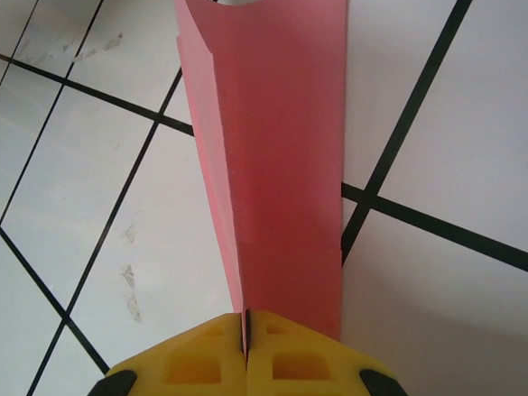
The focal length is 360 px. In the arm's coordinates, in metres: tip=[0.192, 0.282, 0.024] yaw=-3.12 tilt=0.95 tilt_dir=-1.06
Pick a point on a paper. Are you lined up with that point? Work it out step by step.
Paper: at (264, 61)
Where the gripper would land if it went straight down: (275, 331)
Error right in the picture: about 0.003 m
Error up in the picture: about 0.093 m
Picture right, in the arm's axes = (cos(yaw), sin(yaw)) = (cos(-3.12), sin(-3.12)) = (-1.000, -0.022)
Picture up, in the arm's axes = (-sin(yaw), cos(yaw)) = (0.022, -1.000)
Move = error right * picture right + error up * picture up = 0.003 * (-1.000, -0.022) + 0.093 * (0.022, -1.000) = (-0.001, -0.093) m
New position = tip + move = (0.192, 0.282) + (-0.001, -0.093) = (0.191, 0.189) m
Distance to move = sqrt((-0.001)^2 + (-0.093)^2) = 0.093 m
Lined up (within 0.02 m)? 0.093 >= 0.02, so no
